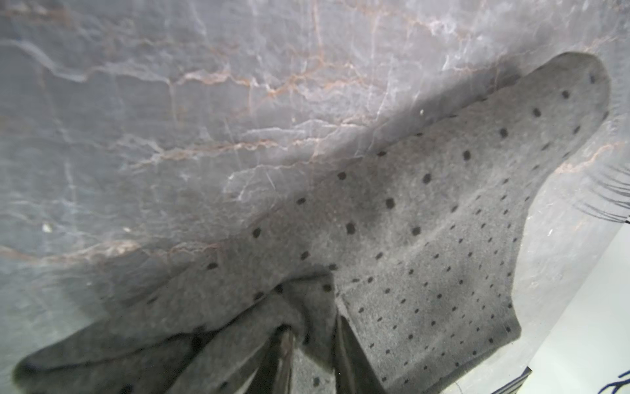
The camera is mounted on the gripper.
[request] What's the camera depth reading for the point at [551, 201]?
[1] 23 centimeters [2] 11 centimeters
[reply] [1]
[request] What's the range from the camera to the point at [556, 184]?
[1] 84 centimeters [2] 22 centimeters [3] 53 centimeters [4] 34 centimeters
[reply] [2]
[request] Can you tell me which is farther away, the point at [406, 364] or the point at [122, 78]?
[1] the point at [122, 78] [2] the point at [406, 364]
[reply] [2]
